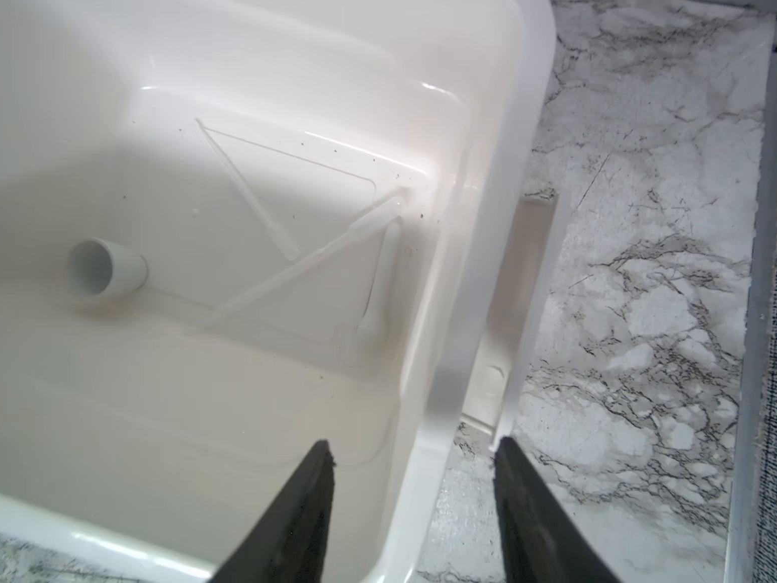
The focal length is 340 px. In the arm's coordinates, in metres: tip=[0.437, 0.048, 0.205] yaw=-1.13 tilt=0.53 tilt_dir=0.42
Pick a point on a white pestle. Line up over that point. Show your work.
White pestle: at (382, 277)
Where the gripper would land: (401, 348)
Offset right in the image: about -0.016 m
Offset up in the image: about 0.056 m
Image right, in the arm's axes = (cos(yaw), sin(yaw)) = (cos(-1.13), sin(-1.13)) = (0.427, -0.904)
Image up, in the arm's axes = (-sin(yaw), cos(yaw)) = (0.904, 0.427)
Move = offset right * image right + offset up * image up = -0.016 * (0.427, -0.904) + 0.056 * (0.904, 0.427) = (0.044, 0.038) m
Target = tip + move = (0.437, 0.048) + (0.044, 0.038) = (0.481, 0.086) m
Length of the move = sqrt(0.044^2 + 0.038^2) = 0.058 m
Lined up to begin with (within 0.02 m)? 0.058 >= 0.02, so no
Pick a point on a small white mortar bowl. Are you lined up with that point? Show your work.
Small white mortar bowl: at (106, 266)
Where the gripper would land: (401, 348)
Offset right in the image: about -0.223 m
Offset up in the image: about 0.064 m
Image right, in the arm's axes = (cos(yaw), sin(yaw)) = (cos(-1.13), sin(-1.13)) = (0.427, -0.904)
Image up, in the arm's axes = (-sin(yaw), cos(yaw)) = (0.904, 0.427)
Move = offset right * image right + offset up * image up = -0.223 * (0.427, -0.904) + 0.064 * (0.904, 0.427) = (-0.037, 0.229) m
Target = tip + move = (0.437, 0.048) + (-0.037, 0.229) = (0.400, 0.277) m
Length of the move = sqrt((-0.037)^2 + 0.229^2) = 0.232 m
Lined up (within 0.02 m)? 0.232 >= 0.02, so no
